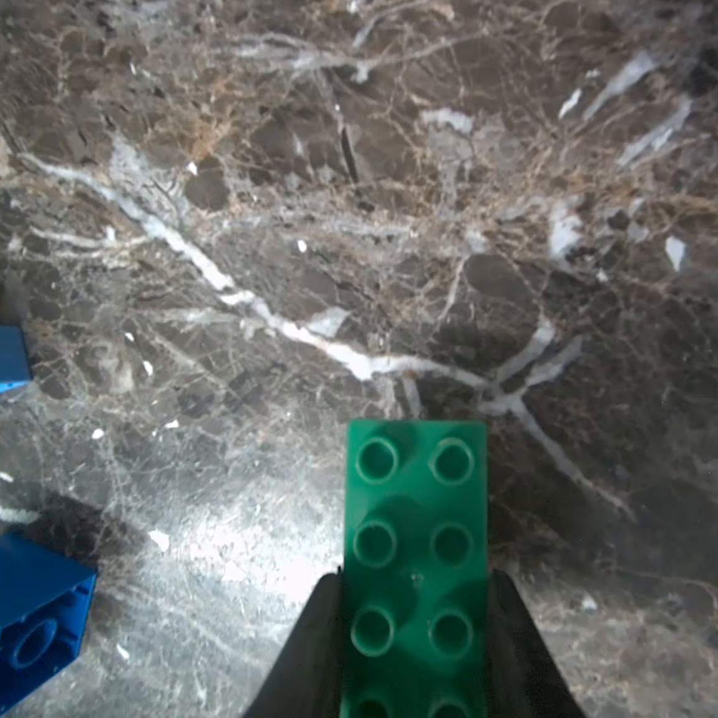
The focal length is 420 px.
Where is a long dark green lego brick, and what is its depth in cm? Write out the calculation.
Pixel: (415, 568)
Endpoints: (344, 569), (486, 569)
Span in pixels = 486 − 344 = 142 px
Actual span ≈ 3.0 cm
Depth = focal length × actual span / span in pixels = 420 × 3.0 / 142 = 8.9 cm
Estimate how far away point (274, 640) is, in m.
0.137
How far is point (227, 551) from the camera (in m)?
0.140
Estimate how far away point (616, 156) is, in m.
0.120
